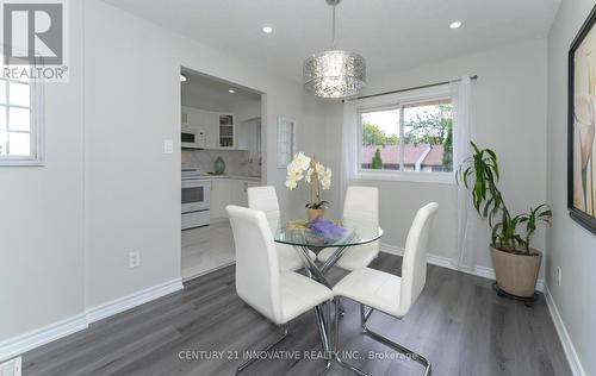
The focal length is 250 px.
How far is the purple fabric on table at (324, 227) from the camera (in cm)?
186.3
